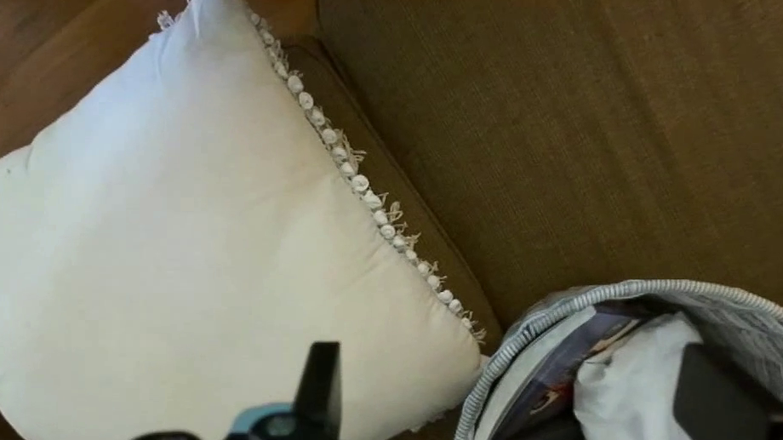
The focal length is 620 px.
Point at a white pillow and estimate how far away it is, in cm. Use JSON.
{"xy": [140, 262], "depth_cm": 53.7}
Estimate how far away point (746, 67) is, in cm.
63.4
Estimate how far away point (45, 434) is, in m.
0.600
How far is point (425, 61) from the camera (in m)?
0.666
